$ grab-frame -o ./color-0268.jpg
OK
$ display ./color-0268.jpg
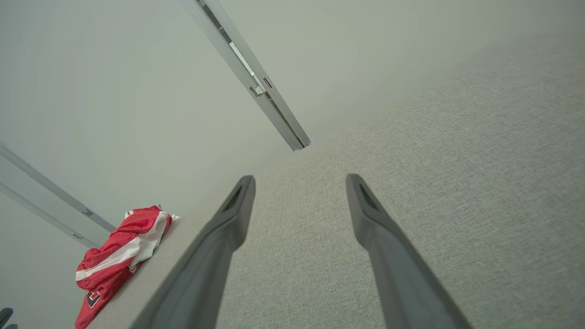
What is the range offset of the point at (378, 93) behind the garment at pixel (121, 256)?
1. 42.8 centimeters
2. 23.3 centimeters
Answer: 2
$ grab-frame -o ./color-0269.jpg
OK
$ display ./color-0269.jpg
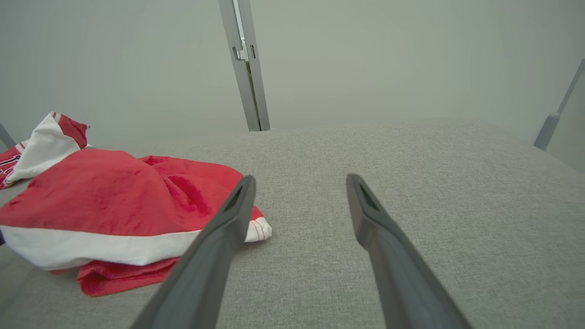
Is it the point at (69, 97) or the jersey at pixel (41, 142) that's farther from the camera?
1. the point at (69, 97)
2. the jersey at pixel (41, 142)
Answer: 1
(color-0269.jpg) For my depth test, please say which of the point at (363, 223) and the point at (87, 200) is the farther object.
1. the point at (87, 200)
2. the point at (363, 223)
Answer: 1
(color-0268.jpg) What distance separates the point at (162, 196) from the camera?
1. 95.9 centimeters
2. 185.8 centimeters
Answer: 1
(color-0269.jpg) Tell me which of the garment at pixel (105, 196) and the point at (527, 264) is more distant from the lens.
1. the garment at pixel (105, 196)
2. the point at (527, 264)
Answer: 1
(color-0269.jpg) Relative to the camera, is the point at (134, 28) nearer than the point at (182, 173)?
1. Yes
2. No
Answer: 2
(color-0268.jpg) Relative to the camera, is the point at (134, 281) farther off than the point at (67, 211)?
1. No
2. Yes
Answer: 1
